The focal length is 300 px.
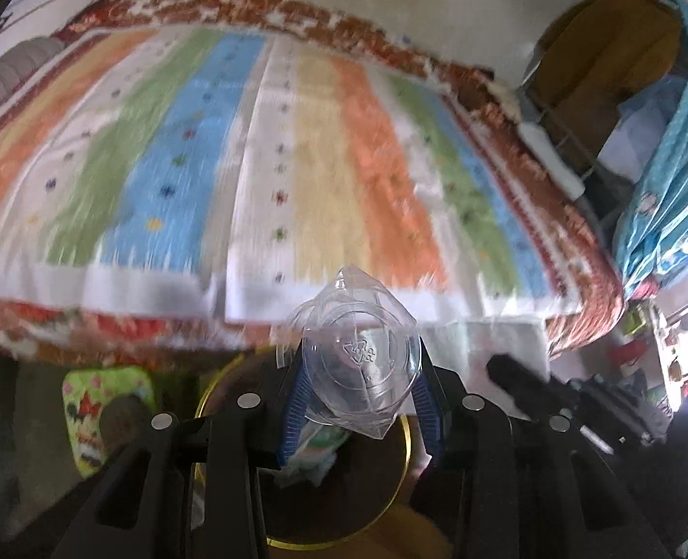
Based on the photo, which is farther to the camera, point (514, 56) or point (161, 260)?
point (514, 56)

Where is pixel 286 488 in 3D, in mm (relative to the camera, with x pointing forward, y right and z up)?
(423, -107, -369)

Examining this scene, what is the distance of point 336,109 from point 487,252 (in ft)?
1.286

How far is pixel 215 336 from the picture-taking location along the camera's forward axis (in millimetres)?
283

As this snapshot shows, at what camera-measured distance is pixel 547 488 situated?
4.4 centimetres

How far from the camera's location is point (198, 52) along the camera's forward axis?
482 millimetres

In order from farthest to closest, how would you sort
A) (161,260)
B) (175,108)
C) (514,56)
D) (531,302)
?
1. (514,56)
2. (531,302)
3. (175,108)
4. (161,260)

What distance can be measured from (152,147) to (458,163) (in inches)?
23.88

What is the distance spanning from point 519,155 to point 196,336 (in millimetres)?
1090

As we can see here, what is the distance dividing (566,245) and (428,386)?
768 millimetres

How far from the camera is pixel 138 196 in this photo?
277 millimetres

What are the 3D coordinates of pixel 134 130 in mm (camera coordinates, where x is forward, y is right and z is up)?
(320, -318, 219)

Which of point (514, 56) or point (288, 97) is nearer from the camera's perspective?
point (288, 97)

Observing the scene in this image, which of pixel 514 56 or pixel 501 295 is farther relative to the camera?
pixel 514 56

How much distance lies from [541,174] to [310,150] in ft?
2.824

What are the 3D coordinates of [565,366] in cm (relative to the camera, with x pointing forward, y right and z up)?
(131.8, 127.7, -51.8)

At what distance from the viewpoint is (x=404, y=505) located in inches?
15.66

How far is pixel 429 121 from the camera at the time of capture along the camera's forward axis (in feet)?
2.241

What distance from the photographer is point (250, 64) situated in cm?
51.3

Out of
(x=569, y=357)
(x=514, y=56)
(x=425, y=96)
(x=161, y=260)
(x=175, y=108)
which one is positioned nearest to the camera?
(x=161, y=260)

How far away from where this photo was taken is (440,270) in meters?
0.401

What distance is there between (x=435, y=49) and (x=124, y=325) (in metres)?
1.447

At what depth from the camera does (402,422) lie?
1.079 feet
